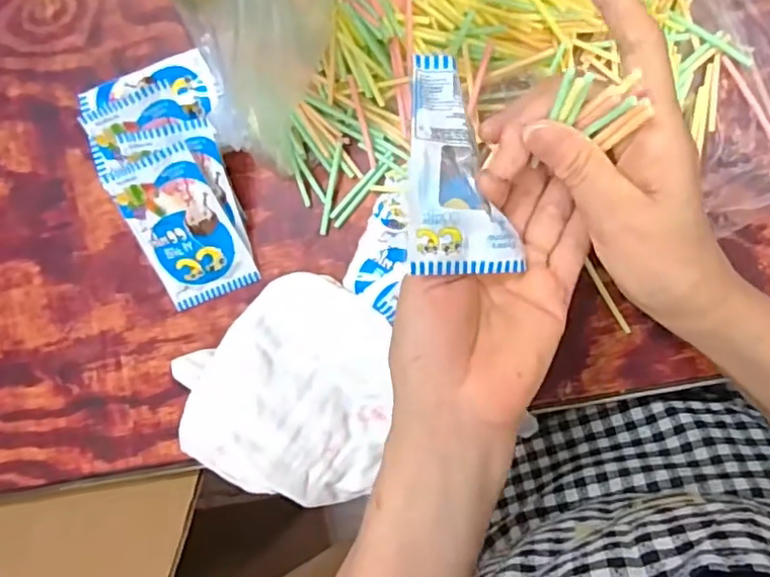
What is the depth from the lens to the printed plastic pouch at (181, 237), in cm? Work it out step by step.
Edges: (143, 157), (225, 294)
Physical span across the view ~ 10.7 cm
Apparent span = sqrt((225 - 143)**2 + (294 - 157)**2) = 160 px
Focal length ~ 620 px
Distance from the camera = focal length * physical span / apparent span = 620 * 10.7 / 160 = 41.5 cm
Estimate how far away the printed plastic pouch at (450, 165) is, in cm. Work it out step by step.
Edges: (449, 54), (456, 275)
Physical span across the view ~ 10.2 cm
Apparent span = sqrt((456 - 449)**2 + (275 - 54)**2) = 221 px
Distance from the camera = focal length * physical span / apparent span = 620 * 10.2 / 221 = 28.6 cm
